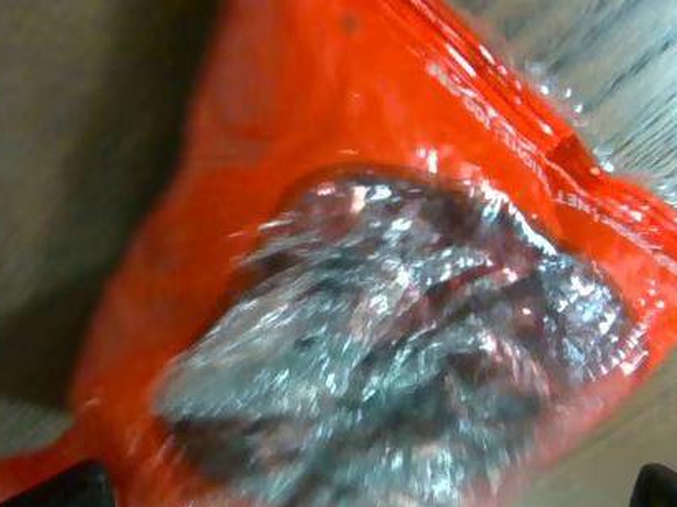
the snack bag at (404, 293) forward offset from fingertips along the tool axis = 2.8 centimeters
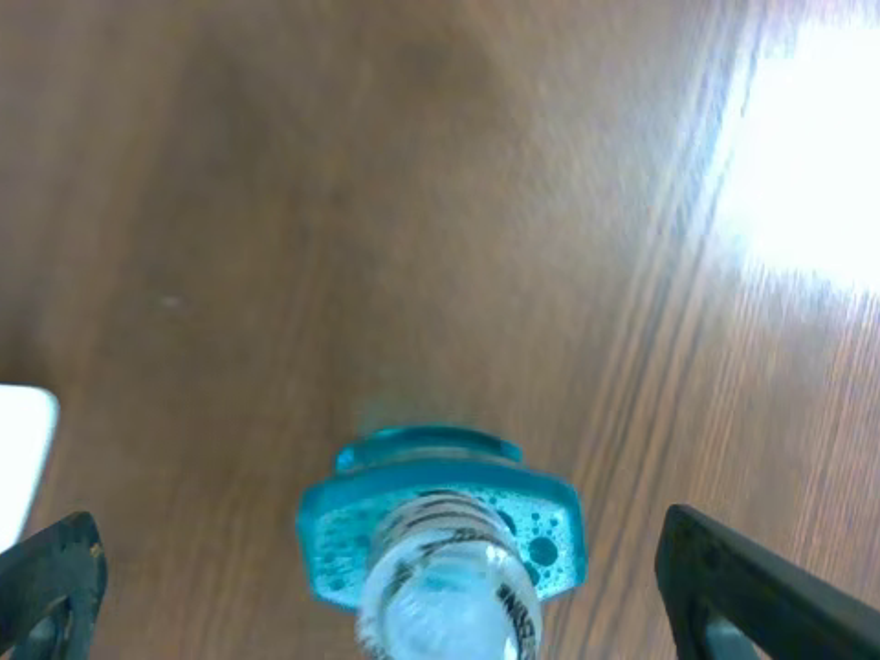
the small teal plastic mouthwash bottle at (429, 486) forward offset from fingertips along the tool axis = 4.3 centimeters
